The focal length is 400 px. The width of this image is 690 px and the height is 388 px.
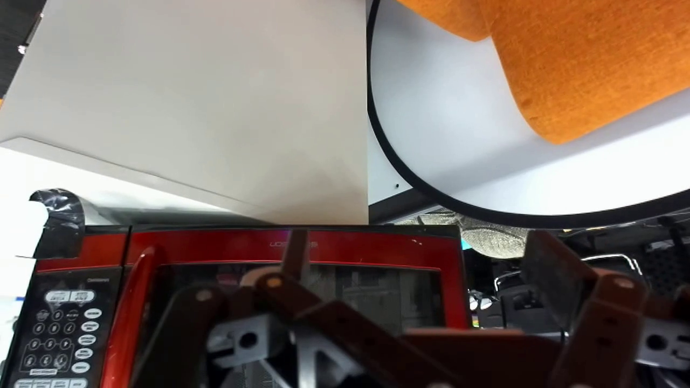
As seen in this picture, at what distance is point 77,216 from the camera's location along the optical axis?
0.451m

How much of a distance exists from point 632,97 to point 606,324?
0.717 m

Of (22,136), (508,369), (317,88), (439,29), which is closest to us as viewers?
(508,369)

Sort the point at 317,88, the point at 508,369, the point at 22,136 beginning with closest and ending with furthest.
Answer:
the point at 508,369 < the point at 22,136 < the point at 317,88

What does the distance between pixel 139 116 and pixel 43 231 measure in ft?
0.548

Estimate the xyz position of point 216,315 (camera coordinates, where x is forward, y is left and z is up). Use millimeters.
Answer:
(100, 32, -30)

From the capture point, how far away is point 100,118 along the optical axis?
399 millimetres

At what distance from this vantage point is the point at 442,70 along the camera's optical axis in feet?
3.151

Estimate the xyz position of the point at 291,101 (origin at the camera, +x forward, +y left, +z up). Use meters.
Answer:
(0.600, 0.080, 0.144)

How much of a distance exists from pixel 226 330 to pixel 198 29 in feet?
1.634

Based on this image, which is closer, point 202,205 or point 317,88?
point 202,205

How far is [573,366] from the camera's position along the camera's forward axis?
7.5cm

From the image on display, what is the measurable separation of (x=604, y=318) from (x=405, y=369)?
53mm

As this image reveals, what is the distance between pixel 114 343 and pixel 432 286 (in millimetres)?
317

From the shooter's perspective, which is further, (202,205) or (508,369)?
(202,205)

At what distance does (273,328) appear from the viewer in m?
0.115

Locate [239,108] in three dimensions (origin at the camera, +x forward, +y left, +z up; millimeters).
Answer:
(522, 139, 115)

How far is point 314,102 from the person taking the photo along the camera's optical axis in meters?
0.638

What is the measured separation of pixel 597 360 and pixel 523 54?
0.745 m

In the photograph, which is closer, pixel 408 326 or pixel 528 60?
pixel 408 326

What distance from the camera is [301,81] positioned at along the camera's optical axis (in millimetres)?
628

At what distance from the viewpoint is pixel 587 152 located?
70.7cm

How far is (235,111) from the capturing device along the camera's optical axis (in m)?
0.516
